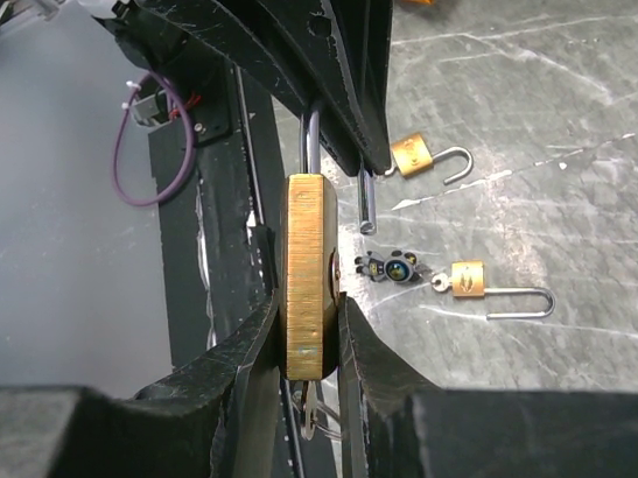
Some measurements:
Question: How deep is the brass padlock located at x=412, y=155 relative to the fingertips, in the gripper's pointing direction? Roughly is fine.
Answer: Approx. 269 mm.

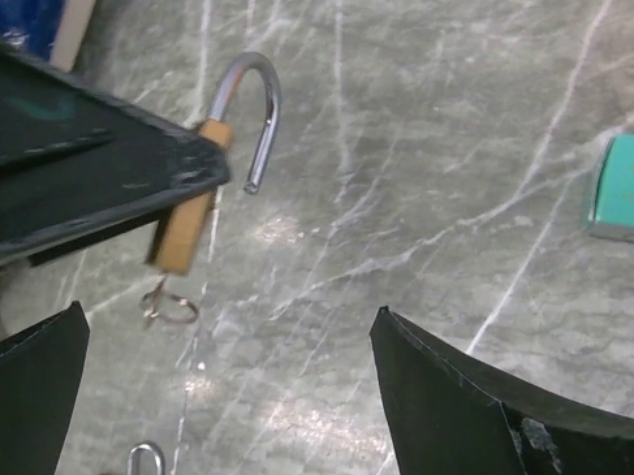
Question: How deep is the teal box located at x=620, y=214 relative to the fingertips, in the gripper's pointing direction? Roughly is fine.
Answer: Approx. 75 mm.

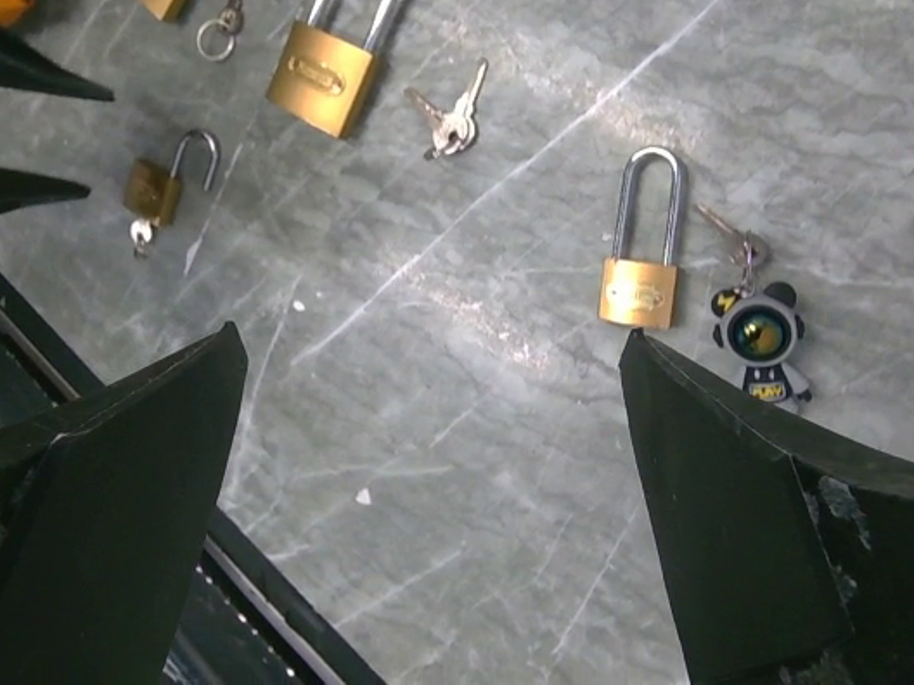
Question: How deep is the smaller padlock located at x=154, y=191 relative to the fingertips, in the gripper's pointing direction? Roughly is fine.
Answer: Approx. 214 mm.

